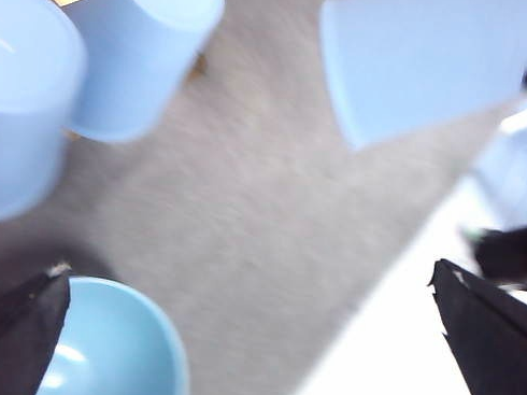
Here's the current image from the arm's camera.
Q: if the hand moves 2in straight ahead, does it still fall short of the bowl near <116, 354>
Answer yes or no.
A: yes
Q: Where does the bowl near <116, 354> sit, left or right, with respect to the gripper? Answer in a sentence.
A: The lateral correction needed for the bowl near <116, 354> is to the left.
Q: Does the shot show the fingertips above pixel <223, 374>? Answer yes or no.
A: Yes.
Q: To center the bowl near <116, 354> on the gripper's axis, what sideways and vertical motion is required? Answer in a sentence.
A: In the tool frame, pointing the fingers straight at the bowl near <116, 354> calls for a shift of 3.2in left and 5.5in down.
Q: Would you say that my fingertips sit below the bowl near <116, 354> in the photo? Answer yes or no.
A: No.
